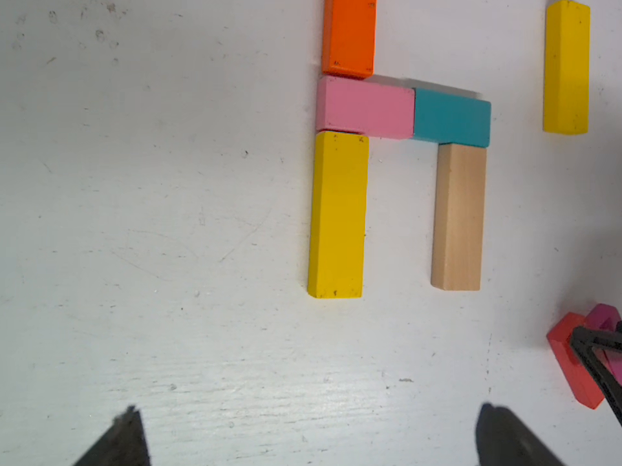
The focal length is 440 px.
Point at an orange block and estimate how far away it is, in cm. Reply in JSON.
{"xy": [350, 16], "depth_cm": 25.4}
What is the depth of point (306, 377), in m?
0.26
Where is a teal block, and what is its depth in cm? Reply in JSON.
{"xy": [449, 118], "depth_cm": 27.6}
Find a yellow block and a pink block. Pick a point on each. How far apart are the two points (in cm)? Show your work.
Yellow block: pixel (341, 150), depth ≈ 25.0 cm
Pink block: pixel (358, 107), depth ≈ 25.3 cm
Gap across the image ≈ 2.6 cm
Depth gap = 25.3 - 25.0 = 0.3 cm
Total distance = √(gap across the image² + depth gap²) = √(2.6² + 0.3²) = 2.6 cm
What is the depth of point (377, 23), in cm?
27.4
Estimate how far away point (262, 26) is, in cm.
24.9
